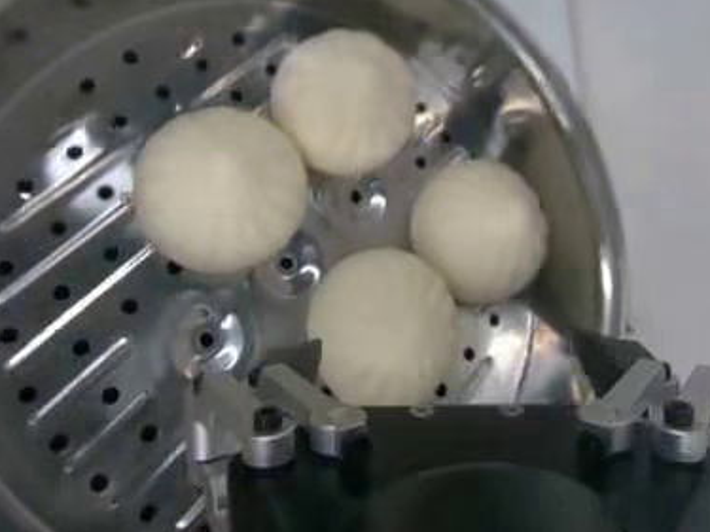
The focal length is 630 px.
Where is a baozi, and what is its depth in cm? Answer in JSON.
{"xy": [220, 186], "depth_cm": 25.8}
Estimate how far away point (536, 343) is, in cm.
32.9
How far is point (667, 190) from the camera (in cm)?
51.6
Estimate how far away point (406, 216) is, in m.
0.338
